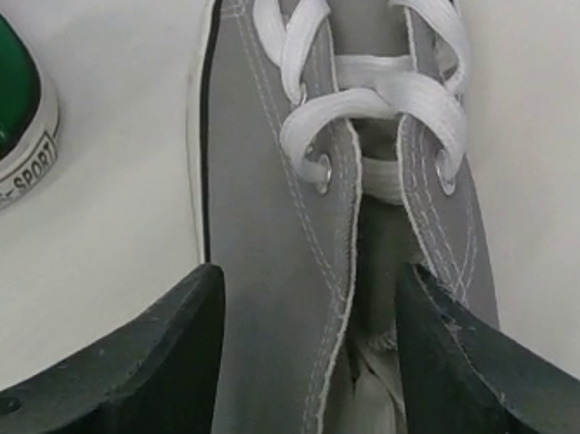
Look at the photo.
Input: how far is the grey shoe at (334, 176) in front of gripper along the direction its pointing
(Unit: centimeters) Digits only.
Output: 2.1
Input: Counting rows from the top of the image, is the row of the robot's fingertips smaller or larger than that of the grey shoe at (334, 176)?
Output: larger
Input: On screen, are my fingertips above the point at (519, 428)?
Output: yes
